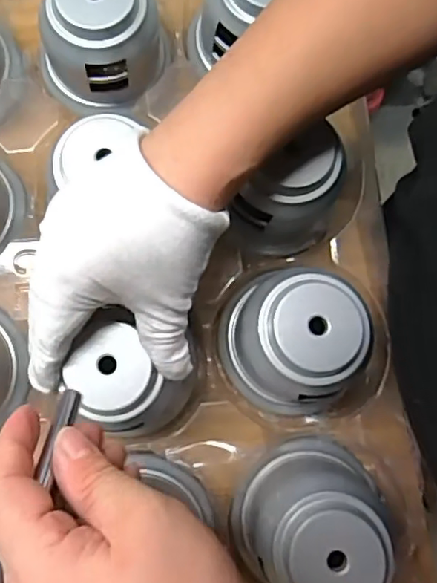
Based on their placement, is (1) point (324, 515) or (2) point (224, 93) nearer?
(2) point (224, 93)

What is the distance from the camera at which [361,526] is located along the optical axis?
0.302 metres

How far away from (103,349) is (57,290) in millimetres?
52

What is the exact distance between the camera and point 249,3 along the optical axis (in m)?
0.331

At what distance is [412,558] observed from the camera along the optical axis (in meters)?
0.351

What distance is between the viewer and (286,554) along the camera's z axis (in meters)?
0.299

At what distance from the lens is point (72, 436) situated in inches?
9.24

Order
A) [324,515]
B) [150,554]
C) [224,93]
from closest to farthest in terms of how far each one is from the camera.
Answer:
[150,554] → [224,93] → [324,515]

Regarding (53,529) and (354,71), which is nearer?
(53,529)

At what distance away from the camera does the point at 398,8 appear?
25.3 cm

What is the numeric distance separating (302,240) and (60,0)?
211 mm

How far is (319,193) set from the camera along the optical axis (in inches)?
12.81

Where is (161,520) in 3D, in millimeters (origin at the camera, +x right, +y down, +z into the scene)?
(-20, 76, 200)

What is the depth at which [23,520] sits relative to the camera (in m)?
0.199

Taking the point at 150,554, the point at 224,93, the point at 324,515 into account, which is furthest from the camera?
the point at 324,515

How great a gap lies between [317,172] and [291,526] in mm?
184

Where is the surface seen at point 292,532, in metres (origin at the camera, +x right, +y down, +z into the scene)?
(0.036, 0.118, 0.302)

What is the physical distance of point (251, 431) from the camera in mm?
380

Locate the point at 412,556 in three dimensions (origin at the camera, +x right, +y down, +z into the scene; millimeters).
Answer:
(109, 149, 351)

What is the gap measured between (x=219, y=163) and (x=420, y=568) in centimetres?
26.4

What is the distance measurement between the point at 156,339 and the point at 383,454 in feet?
0.598

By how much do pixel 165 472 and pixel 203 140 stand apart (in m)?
0.212
